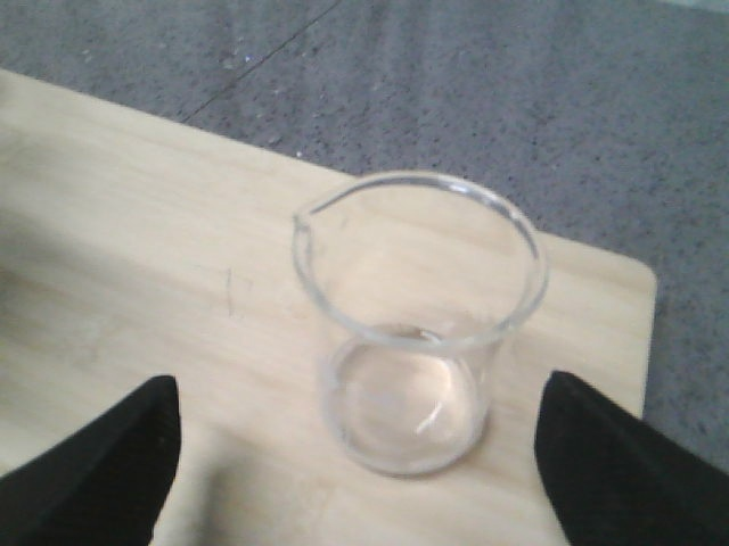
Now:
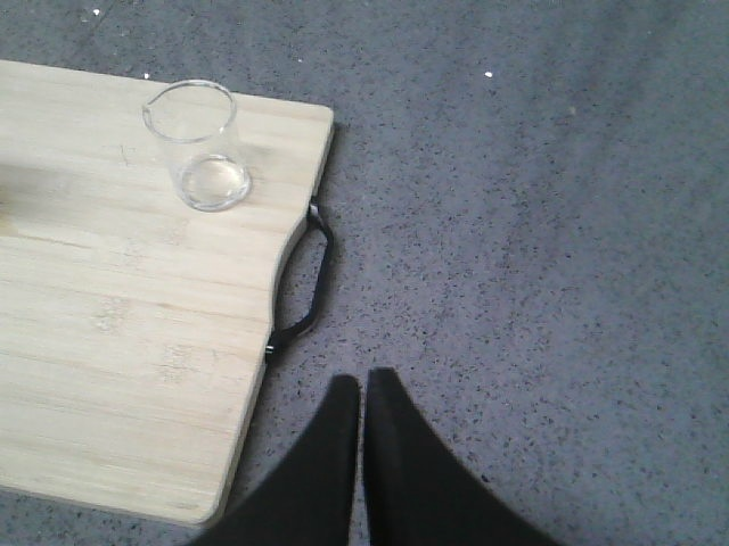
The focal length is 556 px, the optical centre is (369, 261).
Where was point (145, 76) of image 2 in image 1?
[297, 154]
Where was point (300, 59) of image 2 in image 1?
[554, 166]
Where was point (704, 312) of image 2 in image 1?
out of view
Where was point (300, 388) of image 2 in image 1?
out of view
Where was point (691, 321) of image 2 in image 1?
out of view
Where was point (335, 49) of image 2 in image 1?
[612, 157]
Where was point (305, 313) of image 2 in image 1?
out of view
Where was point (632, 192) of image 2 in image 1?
out of view
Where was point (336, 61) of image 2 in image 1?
[618, 178]
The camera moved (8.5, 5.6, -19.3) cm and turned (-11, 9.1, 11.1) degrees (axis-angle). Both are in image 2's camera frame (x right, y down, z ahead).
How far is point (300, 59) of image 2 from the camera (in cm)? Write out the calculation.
In image 1: (554, 166)
Lens distortion: small
Without the rotation = (554, 166) rotated by (11, -9.1, -11.1) degrees = (436, 30)
Shift in x = 436 − 300 = 136 px
Pixels from centre = 436 − 369 = 67 px
Depth = (focal length × move right − pixels from centre × move ahead) / shift = (556 × 8.5 − 67 × (-19.3)) / 136 = (4726 − (-1293.1)) / 136 = 6019.1 / 136 = 44.3 cm
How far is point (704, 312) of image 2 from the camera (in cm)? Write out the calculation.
In image 1: out of view, so can't triangulate
Depth ≈ 32.9 cm
